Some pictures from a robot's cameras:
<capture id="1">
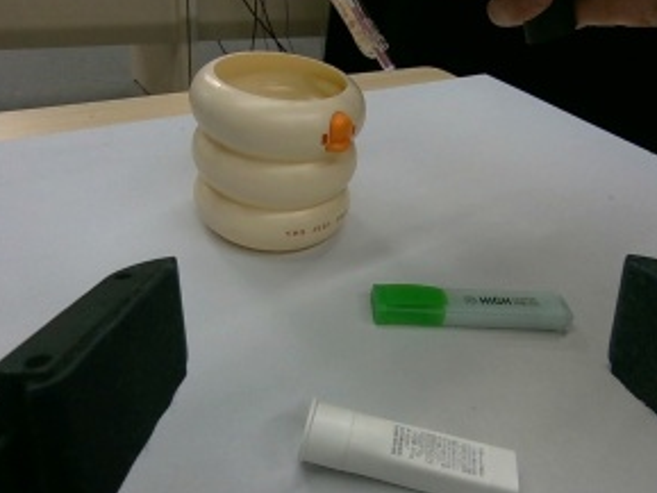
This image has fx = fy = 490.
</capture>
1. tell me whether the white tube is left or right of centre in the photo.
right
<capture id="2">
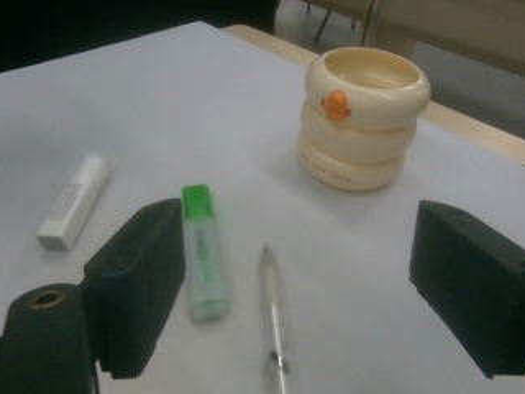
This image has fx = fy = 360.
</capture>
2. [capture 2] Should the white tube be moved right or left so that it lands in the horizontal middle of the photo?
right
